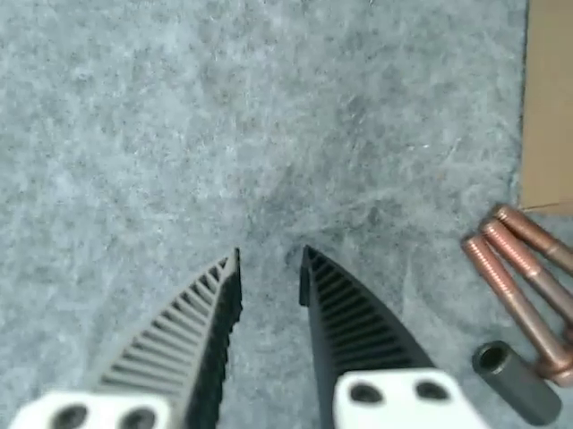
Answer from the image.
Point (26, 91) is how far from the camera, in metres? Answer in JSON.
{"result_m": 0.163}
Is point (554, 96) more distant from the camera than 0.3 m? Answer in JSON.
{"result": false}
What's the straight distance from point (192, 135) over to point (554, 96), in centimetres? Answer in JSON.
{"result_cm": 16.2}
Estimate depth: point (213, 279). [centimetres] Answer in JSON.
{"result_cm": 11.4}
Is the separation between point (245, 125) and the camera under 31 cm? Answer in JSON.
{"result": true}
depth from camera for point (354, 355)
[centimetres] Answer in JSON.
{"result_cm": 8.8}
